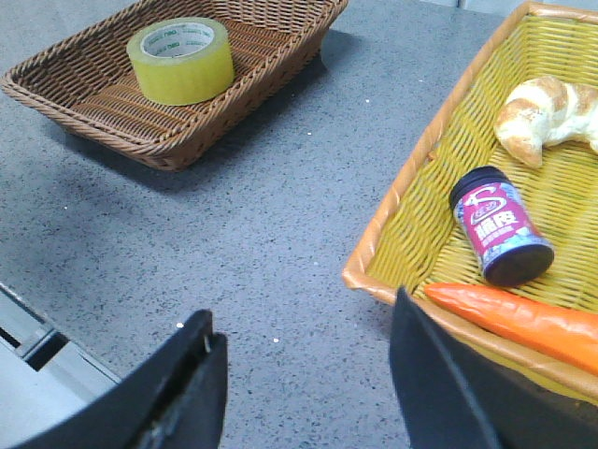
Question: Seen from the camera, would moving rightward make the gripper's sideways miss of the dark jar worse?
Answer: no

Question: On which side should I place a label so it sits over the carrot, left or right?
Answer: right

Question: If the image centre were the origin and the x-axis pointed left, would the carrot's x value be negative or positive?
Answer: negative

